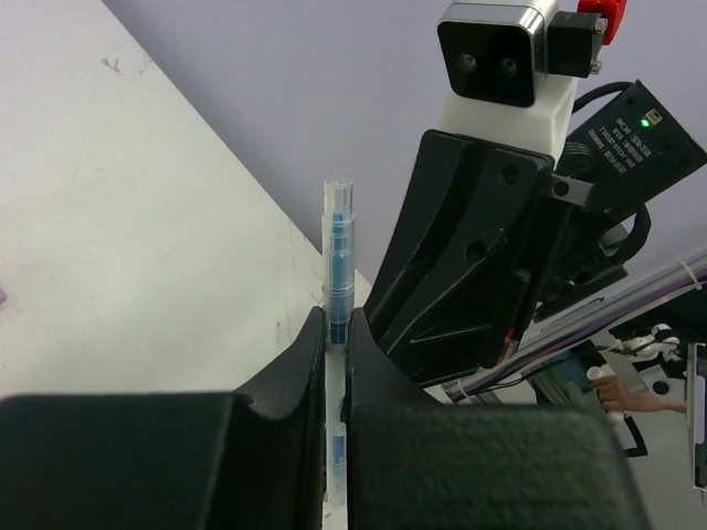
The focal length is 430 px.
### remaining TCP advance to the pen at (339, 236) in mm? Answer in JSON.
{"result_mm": 9}

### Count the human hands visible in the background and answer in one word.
One

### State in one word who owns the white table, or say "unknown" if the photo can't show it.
Unknown

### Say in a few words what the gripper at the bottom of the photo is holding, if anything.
A clear and blue pen

